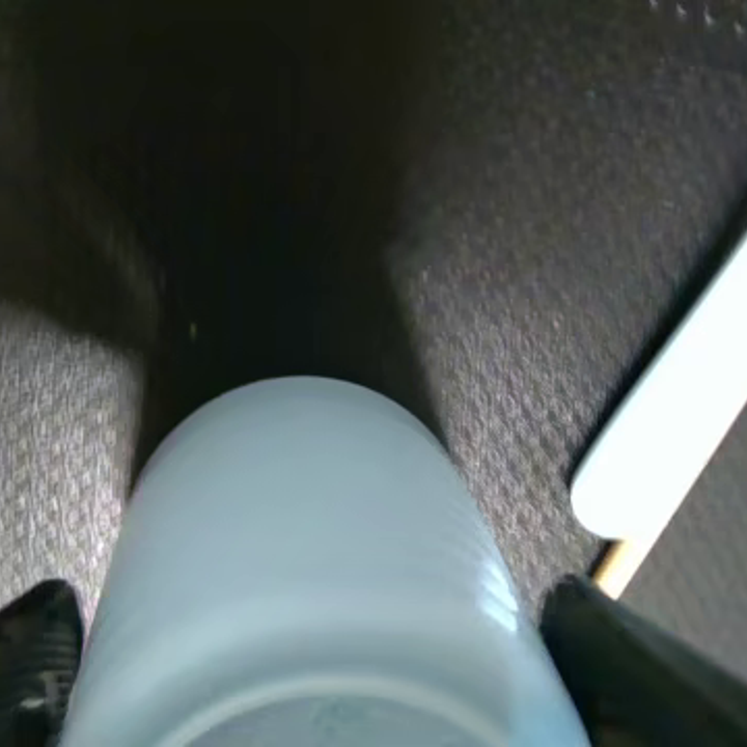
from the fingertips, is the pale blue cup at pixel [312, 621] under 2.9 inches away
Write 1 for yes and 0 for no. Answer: 1
